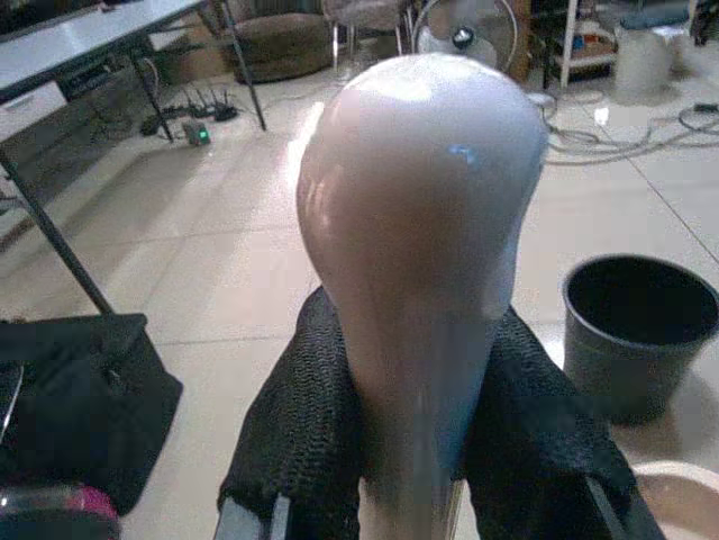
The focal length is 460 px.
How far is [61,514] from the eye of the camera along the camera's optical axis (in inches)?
27.37

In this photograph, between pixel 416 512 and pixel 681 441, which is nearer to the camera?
pixel 416 512

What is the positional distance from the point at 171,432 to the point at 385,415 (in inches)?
40.48

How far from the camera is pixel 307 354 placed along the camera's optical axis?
65 mm

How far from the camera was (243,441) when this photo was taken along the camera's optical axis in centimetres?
6.1

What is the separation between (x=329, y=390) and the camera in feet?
0.204

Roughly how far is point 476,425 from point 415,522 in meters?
0.025

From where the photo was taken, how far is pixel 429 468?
67 mm

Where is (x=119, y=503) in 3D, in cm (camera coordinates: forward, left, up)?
(82.4, 43.8, -41.5)

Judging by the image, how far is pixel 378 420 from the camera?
6.5cm

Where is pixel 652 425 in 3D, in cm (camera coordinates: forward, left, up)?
(82.4, -52.1, -27.6)

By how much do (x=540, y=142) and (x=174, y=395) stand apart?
3.499ft

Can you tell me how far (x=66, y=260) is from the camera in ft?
3.373

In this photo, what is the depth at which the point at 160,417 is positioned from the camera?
93.1 centimetres

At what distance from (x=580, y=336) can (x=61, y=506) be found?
866 millimetres

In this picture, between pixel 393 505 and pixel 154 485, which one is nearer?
pixel 393 505

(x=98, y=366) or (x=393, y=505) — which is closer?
(x=393, y=505)

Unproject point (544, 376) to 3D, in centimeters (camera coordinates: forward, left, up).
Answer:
(6.0, -2.4, -1.4)

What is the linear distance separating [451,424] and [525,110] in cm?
4.3

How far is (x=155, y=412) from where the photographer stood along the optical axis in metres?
0.916
